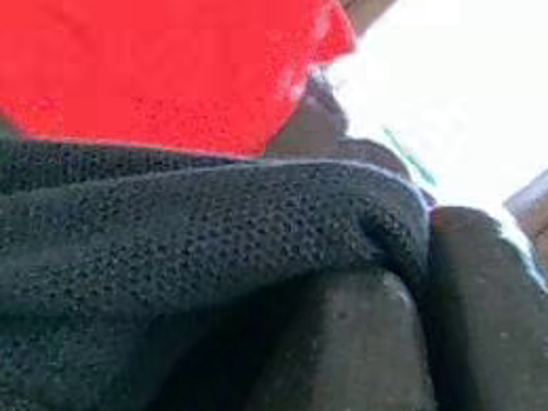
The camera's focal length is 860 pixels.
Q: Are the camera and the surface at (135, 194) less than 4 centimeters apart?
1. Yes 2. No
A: 2.
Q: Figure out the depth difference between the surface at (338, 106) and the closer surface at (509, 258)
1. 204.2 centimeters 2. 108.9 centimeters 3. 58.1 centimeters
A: 2.
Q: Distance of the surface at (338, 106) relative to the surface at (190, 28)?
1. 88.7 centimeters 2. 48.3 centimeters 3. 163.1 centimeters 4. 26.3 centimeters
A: 4.
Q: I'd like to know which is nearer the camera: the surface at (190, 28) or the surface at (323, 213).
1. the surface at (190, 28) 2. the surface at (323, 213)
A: 2.
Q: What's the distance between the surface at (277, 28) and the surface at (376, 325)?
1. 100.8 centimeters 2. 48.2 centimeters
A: 1.
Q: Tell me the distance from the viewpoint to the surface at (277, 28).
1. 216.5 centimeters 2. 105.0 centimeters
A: 2.
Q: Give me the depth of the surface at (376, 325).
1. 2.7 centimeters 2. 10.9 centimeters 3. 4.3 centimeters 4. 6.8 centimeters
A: 4.
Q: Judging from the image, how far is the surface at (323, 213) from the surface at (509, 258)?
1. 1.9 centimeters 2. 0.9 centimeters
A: 1.
